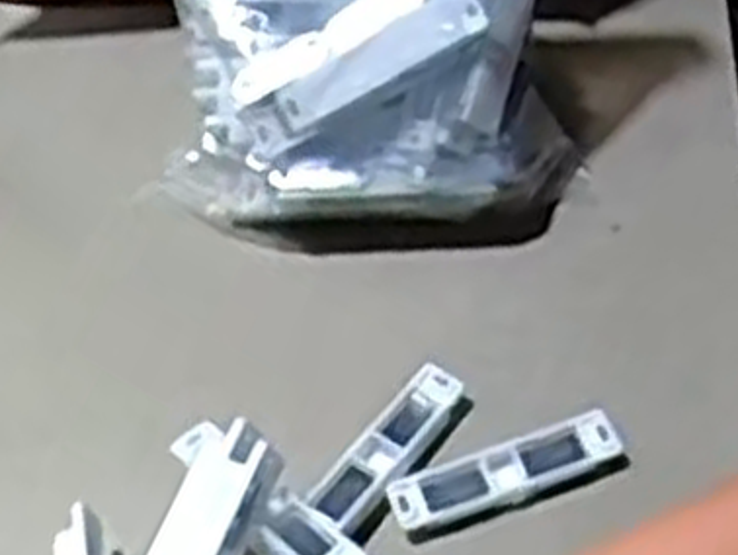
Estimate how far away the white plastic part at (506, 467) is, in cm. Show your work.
Edges: (393, 518), (621, 437)
Real span ~ 9.7 cm
Span in pixels = sqrt((621 - 393)**2 + (518 - 437)**2) = 242 px
Focal length ~ 1530 px
Distance from the camera = focal length * real span / span in pixels = 1530 * 9.7 / 242 = 61.3 cm
